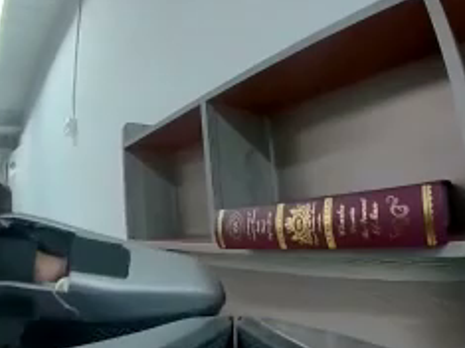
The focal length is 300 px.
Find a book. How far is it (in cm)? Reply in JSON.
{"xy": [400, 216], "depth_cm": 19.6}
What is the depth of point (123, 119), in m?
0.995
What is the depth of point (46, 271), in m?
0.093
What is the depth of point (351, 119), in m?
0.397
